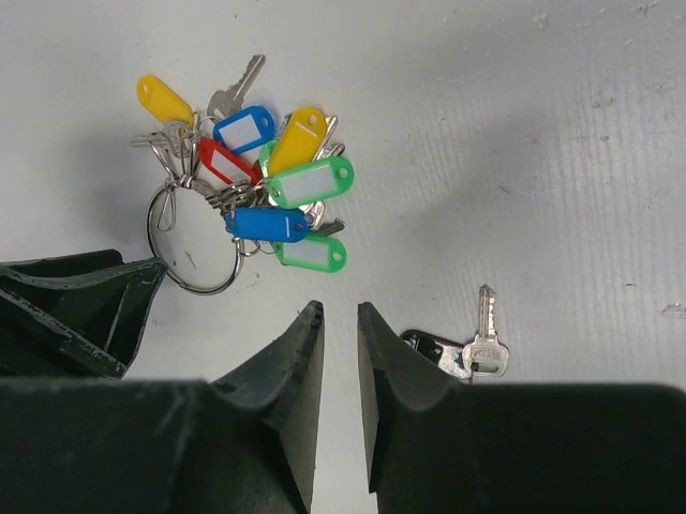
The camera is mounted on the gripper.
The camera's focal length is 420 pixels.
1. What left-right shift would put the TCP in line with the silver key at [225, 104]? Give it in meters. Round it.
For the silver key at [225, 104]: 0.07m left.
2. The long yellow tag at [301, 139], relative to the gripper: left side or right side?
Easy: left.
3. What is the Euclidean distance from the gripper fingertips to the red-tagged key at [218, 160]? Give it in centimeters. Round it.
About 16cm straight-line.
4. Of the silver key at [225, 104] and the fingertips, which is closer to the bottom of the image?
The fingertips are nearer the bottom of the image than the silver key at [225, 104].
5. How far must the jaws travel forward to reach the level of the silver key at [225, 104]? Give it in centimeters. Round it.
Something like 15cm.
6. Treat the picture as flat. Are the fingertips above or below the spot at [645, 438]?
The fingertips appear above the spot at [645, 438] in the picture.
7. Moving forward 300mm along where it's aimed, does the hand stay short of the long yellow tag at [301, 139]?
no
